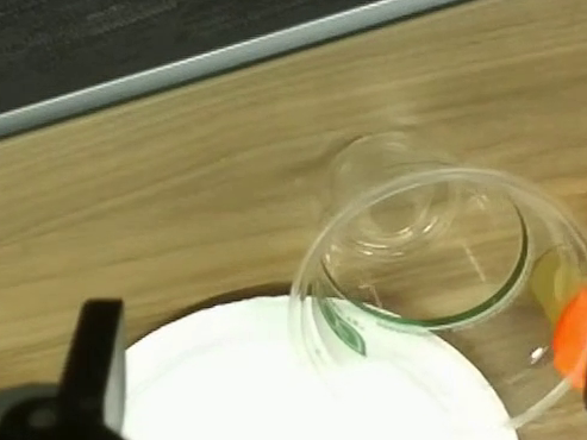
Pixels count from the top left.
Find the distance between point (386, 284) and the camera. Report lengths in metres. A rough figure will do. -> 0.39
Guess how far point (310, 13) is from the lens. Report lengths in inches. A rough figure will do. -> 56
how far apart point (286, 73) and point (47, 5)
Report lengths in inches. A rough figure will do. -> 45
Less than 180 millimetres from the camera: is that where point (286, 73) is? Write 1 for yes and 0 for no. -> 0
